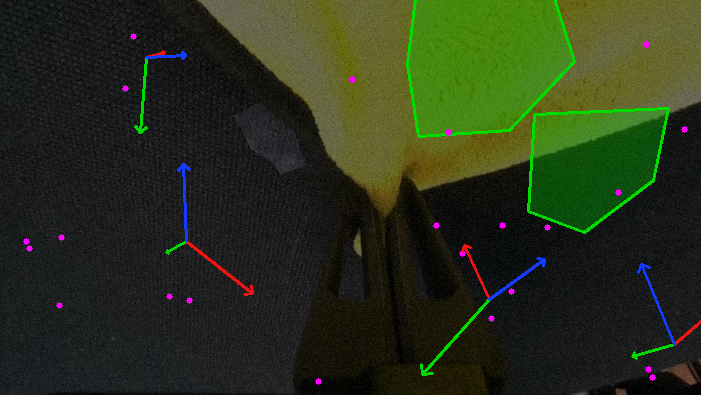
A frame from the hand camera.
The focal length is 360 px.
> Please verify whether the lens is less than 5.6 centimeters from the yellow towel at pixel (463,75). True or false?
False
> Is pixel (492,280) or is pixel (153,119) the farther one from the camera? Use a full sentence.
Looking at pixel (492,280) and pixel (153,119), the one further back is pixel (492,280).
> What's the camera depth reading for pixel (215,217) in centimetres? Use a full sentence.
From the lens, pixel (215,217) is about 14.1 centimeters away.
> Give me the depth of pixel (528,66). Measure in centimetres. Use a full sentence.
The estimated depth of pixel (528,66) from the camera is 9.9 centimeters.
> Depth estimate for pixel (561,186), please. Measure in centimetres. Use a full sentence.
The camera sees pixel (561,186) at a depth of 13.1 centimeters.
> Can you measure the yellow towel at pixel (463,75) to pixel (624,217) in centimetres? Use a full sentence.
The distance separating the yellow towel at pixel (463,75) and pixel (624,217) is roughly 9.2 centimeters.
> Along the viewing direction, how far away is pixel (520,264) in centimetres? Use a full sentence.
Pixel (520,264) sits 15.4 centimeters from the camera.
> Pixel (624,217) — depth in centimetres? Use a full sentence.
In camera coordinates, pixel (624,217) has a depth of 13.9 centimeters.
